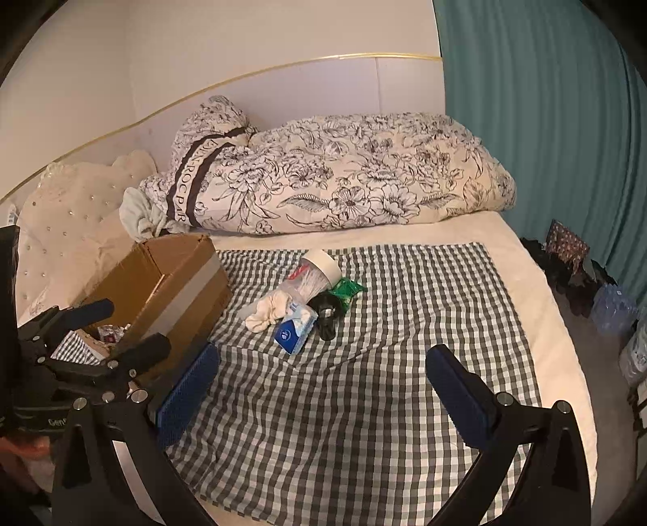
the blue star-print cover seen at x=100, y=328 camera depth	Not in this picture.
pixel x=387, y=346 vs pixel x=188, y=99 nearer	Pixel x=387, y=346.
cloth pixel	x=364, y=405
